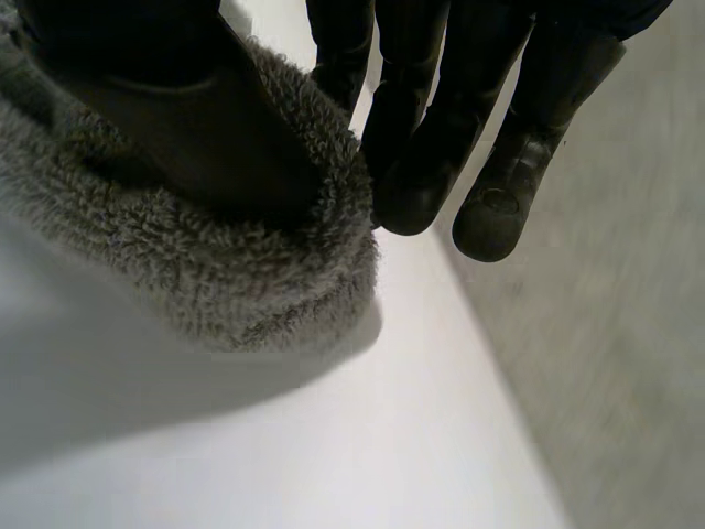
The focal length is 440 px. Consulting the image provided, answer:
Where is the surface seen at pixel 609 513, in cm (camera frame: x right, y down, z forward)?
(33.7, 32.5, 55.4)

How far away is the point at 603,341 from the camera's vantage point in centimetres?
56.1

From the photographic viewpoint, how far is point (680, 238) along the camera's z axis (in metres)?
0.520

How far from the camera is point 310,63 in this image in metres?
0.560

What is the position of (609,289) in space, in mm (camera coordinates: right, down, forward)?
(338, 37, 558)

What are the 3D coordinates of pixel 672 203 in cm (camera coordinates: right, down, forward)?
(39.5, -7.0, 52.4)

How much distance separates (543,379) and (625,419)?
0.103 m

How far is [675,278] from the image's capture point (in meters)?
0.522

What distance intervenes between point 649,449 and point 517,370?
0.175m

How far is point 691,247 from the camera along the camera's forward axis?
514mm

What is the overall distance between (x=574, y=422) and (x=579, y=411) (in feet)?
0.056

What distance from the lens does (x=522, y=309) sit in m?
0.614

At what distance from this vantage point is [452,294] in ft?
1.837

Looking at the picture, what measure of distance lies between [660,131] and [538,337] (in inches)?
11.87

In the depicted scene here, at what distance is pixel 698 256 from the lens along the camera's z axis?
0.510 metres

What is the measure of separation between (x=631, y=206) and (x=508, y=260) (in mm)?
166

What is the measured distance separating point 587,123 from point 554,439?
0.428 m

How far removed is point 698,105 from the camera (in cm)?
51.2
